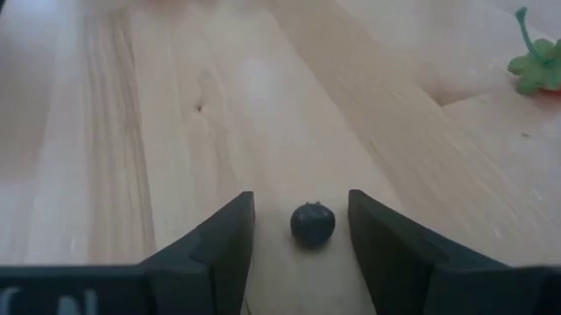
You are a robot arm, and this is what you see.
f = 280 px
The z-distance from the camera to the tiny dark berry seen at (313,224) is 0.088 metres.
